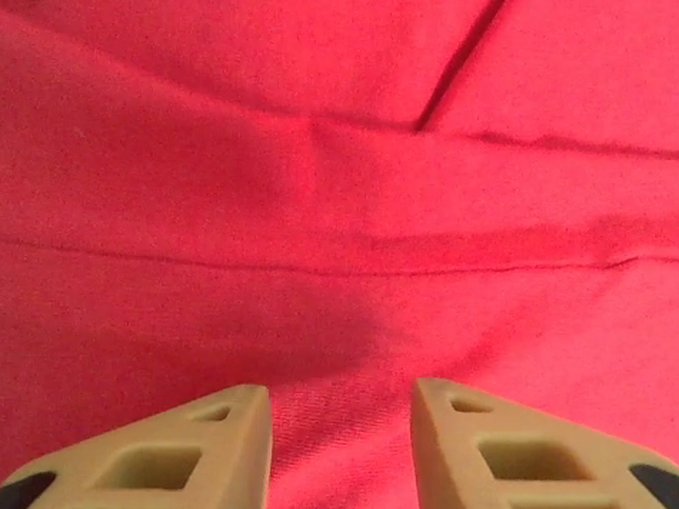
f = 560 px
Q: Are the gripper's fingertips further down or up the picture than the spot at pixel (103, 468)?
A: up
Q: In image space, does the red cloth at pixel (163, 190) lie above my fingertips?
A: yes
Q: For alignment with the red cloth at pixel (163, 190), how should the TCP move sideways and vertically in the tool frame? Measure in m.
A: left 0.028 / up 0.035
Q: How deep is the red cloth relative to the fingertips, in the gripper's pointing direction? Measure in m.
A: 0.011
